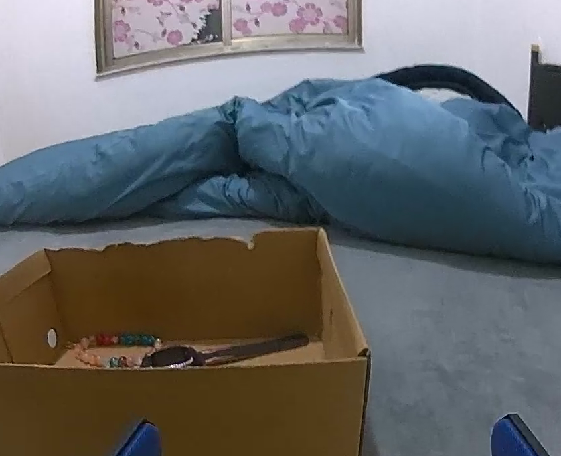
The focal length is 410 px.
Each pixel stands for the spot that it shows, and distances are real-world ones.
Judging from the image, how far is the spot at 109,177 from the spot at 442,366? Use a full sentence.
Measured point to point, the spot at 109,177 and the spot at 442,366 are 0.675 metres apart.

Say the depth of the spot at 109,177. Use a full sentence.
The camera is separated from the spot at 109,177 by 0.750 metres.

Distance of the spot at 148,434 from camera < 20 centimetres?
yes

